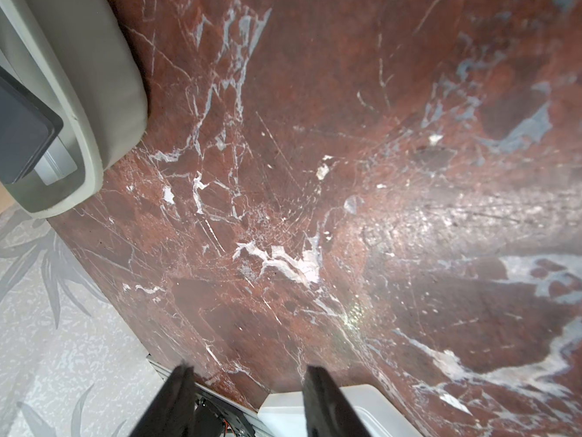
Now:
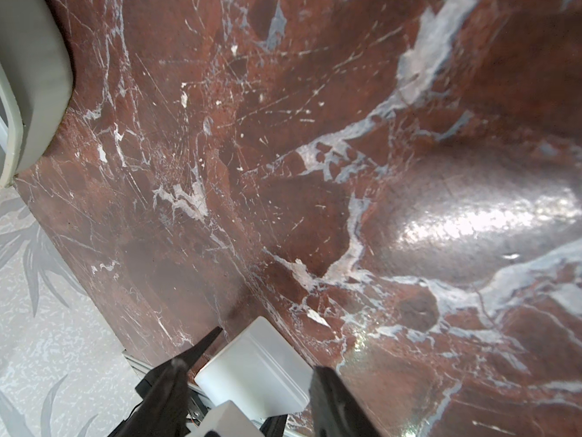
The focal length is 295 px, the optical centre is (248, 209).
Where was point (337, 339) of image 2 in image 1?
[478, 427]
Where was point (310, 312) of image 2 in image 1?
[445, 396]
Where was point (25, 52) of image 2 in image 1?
[110, 104]
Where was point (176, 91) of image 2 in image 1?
[312, 161]
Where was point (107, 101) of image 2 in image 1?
[192, 148]
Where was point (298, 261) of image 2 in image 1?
[448, 352]
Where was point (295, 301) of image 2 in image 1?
[426, 382]
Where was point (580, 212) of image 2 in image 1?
out of view
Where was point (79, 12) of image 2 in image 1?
[172, 53]
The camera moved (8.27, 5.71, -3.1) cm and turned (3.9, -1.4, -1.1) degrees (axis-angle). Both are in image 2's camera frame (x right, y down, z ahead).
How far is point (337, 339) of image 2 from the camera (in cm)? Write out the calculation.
Match in image 1: (478, 427)
Lens distortion: small, but non-square pixels can throw off triangulation
Estimated depth ≈ 19.9 cm
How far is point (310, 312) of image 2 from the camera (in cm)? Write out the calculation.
Match in image 1: (445, 396)
Lens distortion: small, but non-square pixels can throw off triangulation
Estimated depth ≈ 20.4 cm
